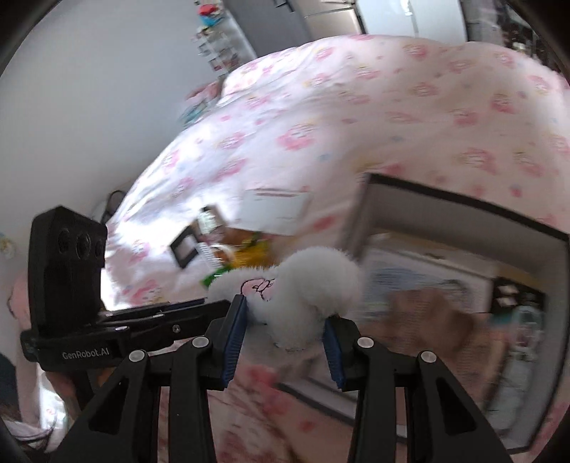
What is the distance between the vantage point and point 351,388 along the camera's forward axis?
0.06m

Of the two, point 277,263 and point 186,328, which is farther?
point 277,263

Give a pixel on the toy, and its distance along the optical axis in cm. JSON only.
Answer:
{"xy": [306, 285], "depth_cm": 10.1}

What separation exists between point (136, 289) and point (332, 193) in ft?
1.48

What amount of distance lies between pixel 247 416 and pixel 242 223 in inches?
12.64

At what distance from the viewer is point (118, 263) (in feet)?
1.61

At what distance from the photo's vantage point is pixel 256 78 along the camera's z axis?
776 millimetres

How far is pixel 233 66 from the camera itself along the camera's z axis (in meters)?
1.79

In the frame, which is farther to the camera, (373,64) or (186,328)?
(373,64)

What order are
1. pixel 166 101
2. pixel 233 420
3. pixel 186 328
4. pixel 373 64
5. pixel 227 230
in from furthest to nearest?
pixel 166 101, pixel 373 64, pixel 227 230, pixel 233 420, pixel 186 328

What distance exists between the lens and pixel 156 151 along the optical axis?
178.3cm

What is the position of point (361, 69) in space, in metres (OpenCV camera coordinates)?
(0.251, -0.550, 0.500)

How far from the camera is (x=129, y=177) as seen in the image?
166.6cm

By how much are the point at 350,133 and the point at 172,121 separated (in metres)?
2.12

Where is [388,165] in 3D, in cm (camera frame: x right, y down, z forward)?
(17.8, -13.0, 32.2)

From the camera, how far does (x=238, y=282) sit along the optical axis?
0.463ft

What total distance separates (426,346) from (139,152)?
2.33 metres

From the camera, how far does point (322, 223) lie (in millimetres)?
332

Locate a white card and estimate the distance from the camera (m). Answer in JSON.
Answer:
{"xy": [274, 207], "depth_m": 0.388}
